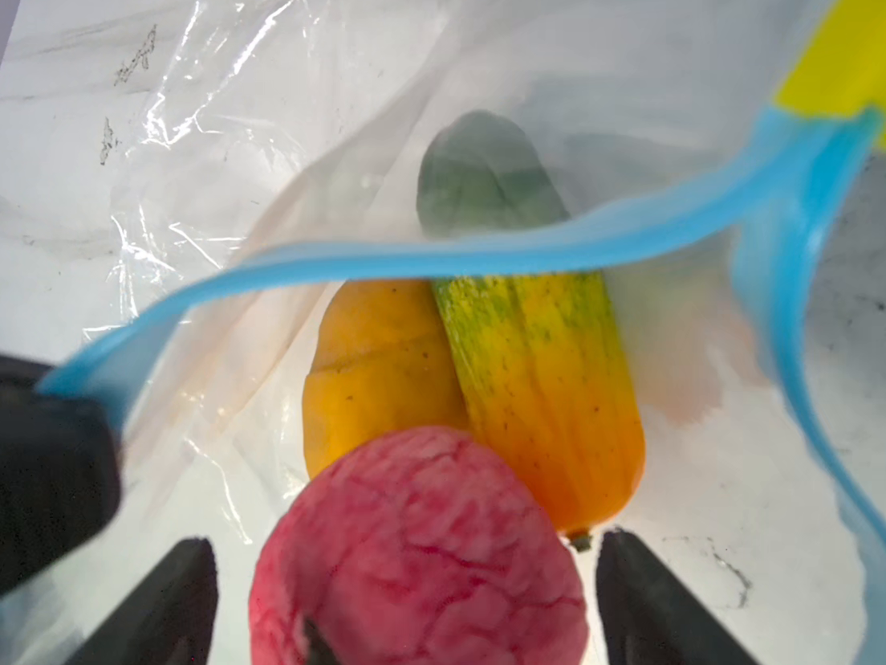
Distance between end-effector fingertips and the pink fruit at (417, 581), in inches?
0.3

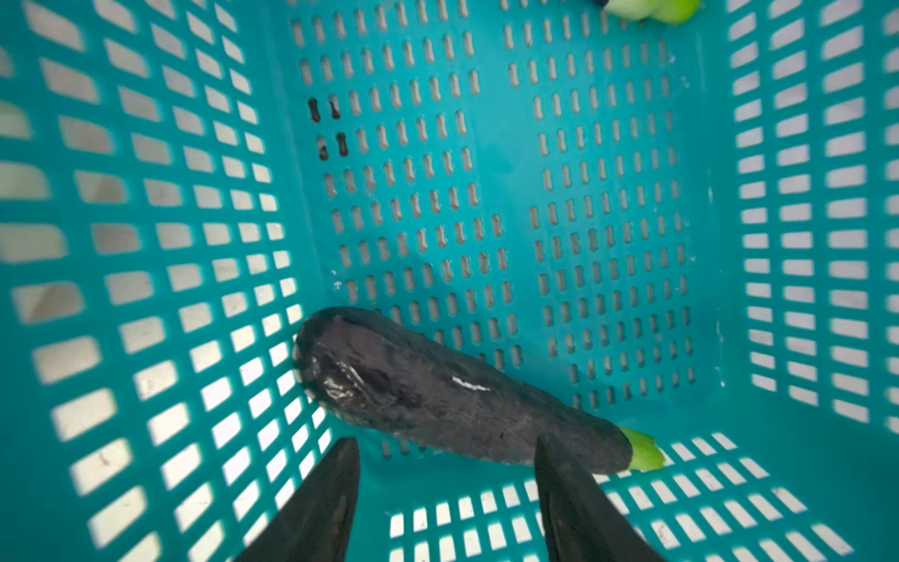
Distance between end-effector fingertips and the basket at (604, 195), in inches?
5.2

